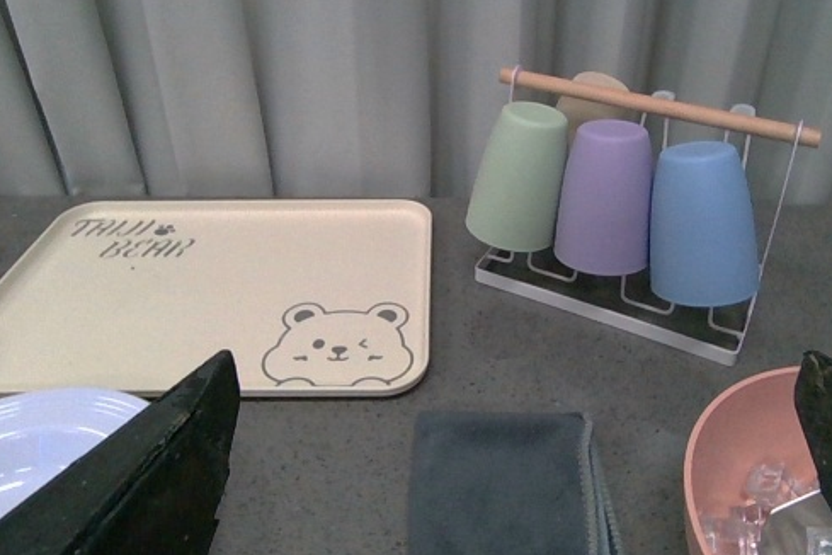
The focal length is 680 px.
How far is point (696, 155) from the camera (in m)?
0.471
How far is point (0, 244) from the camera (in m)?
0.669
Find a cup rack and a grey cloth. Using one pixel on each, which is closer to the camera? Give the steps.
Cup rack: at (686, 111), depth ≈ 50.3 cm
Grey cloth: at (507, 504), depth ≈ 40.3 cm
Comparison: 40.3 < 50.3
Answer: grey cloth
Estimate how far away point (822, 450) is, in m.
0.094
